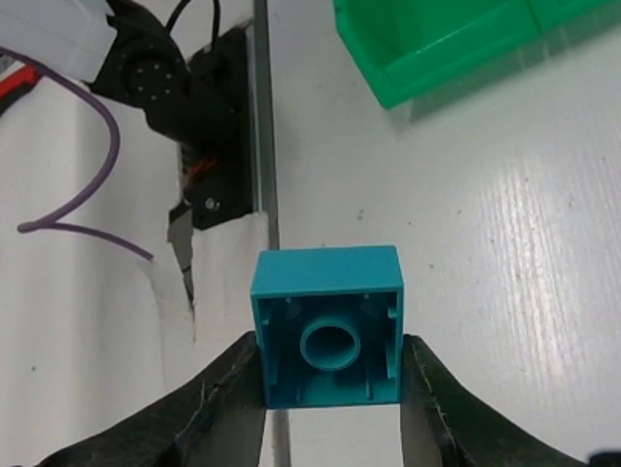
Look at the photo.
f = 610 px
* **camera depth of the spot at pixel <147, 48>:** 48.4 cm.
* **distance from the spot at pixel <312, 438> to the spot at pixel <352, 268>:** 34.6 cm.
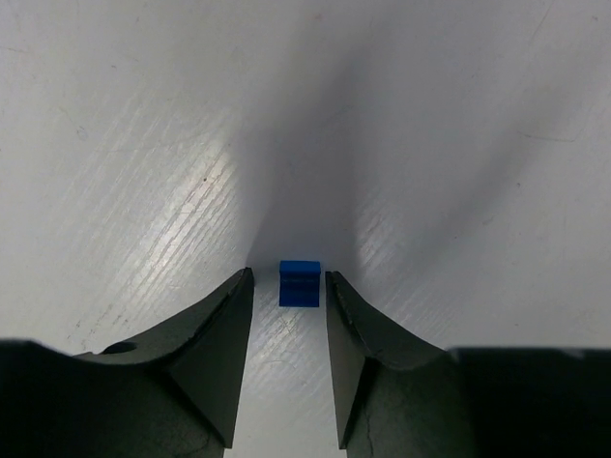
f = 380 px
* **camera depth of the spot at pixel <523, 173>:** 13.9 cm.
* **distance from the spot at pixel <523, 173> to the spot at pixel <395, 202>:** 4.8 cm.
